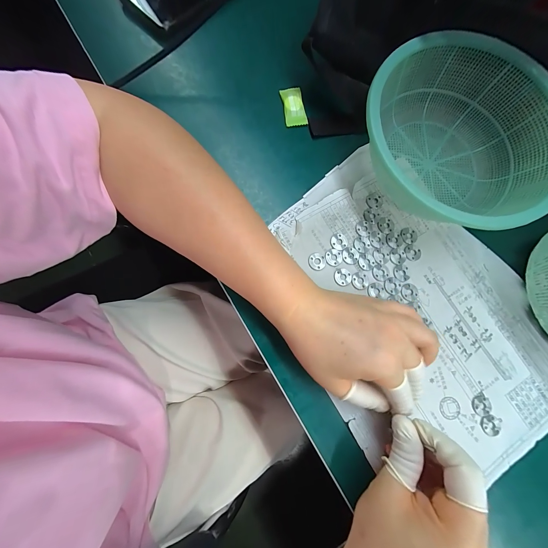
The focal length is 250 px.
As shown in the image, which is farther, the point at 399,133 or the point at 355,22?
the point at 399,133

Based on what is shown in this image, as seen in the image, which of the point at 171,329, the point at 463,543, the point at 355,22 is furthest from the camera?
the point at 171,329

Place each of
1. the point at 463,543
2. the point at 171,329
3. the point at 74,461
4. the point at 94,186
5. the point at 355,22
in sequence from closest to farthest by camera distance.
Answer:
the point at 463,543
the point at 94,186
the point at 74,461
the point at 355,22
the point at 171,329

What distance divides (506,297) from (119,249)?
2.119ft

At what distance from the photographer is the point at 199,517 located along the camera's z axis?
0.359 m

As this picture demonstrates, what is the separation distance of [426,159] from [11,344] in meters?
0.418

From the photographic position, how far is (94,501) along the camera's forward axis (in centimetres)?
22.0

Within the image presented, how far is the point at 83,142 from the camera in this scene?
0.172 meters

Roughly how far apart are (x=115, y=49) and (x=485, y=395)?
0.585m

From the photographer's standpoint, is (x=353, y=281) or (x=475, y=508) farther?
(x=353, y=281)

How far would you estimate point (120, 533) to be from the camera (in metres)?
0.296

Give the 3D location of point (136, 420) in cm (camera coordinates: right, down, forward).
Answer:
(-17.9, 19.0, 32.4)

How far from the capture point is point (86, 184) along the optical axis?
0.605ft

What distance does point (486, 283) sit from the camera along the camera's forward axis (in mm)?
253

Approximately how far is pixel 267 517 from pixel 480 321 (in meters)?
1.061

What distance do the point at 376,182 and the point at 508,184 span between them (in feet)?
0.429

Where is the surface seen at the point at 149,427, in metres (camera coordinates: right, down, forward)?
(-0.169, 0.209, 0.339)

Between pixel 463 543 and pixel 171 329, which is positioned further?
pixel 171 329

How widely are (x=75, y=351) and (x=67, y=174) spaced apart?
0.163 metres

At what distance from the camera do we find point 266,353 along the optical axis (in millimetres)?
225

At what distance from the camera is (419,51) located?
0.232 meters

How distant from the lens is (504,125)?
263mm

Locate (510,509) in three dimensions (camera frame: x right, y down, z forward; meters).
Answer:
(0.203, 0.202, 0.214)
